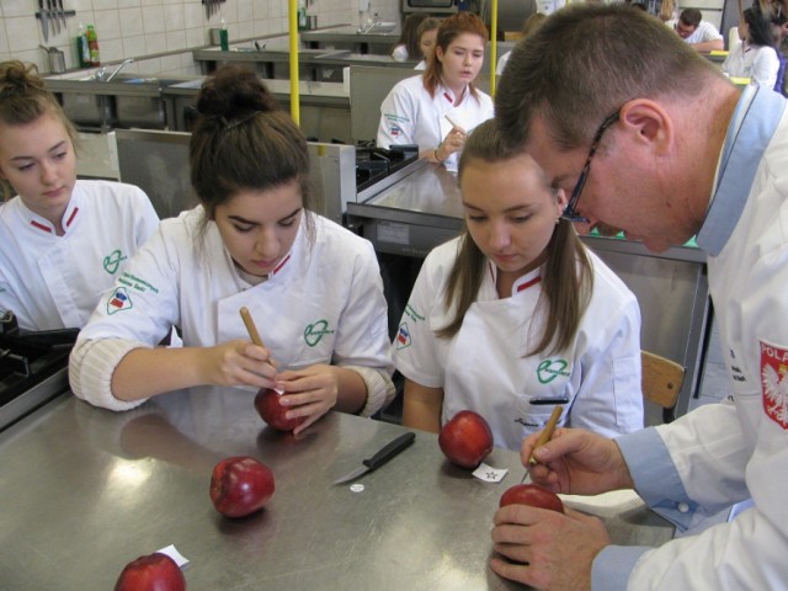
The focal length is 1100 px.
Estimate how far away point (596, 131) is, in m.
1.214
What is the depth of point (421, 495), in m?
1.384
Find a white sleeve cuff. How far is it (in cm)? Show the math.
Location: (99, 371)
Edges: (97, 339), (101, 406)
Size in pixels = √((101 - 97)² + (406 - 339)²) = 67 px
True size ≈ 9.8 cm
Depth = focal length · true size / size in pixels = 1100 · 9.8 / 67 = 160.9 cm
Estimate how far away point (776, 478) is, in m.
1.099
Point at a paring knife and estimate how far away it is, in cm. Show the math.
Location: (379, 457)
Edges: (334, 483), (415, 434)
Size in pixels = √((415 - 334)² + (483 - 434)²) = 95 px
True size ≈ 12.6 cm
Depth = focal length · true size / size in pixels = 1100 · 12.6 / 95 = 145.9 cm
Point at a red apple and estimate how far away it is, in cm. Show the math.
Location: (240, 486)
Edges: (211, 499), (272, 473)
Size in pixels = √((272 - 211)² + (499 - 473)²) = 66 px
True size ≈ 8.1 cm
Depth = focal length · true size / size in pixels = 1100 · 8.1 / 66 = 135.0 cm
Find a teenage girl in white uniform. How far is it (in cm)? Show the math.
Location: (244, 271)
Edges: (229, 384), (261, 81)
Size in pixels = √((261 - 229)² + (384 - 81)²) = 305 px
True size ≈ 48.0 cm
Depth = focal length · true size / size in pixels = 1100 · 48.0 / 305 = 173.1 cm
